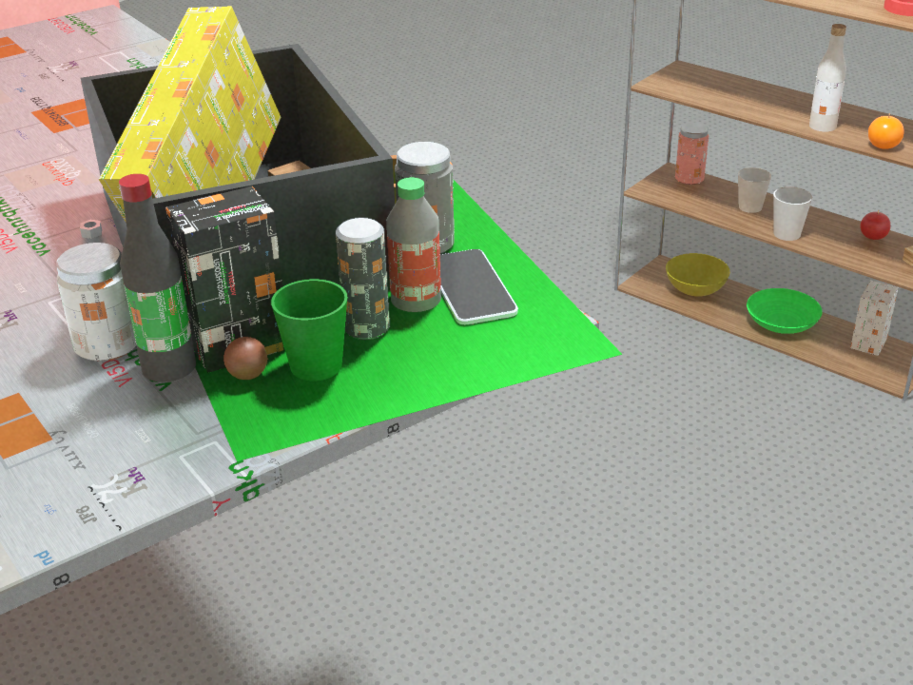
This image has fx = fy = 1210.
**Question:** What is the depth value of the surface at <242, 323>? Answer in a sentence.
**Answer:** That's 1.33 m.

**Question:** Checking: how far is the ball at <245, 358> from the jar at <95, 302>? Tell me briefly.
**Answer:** Around 0.18 m.

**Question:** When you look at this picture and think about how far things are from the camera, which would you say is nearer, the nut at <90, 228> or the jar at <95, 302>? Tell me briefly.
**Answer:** Should be the jar.

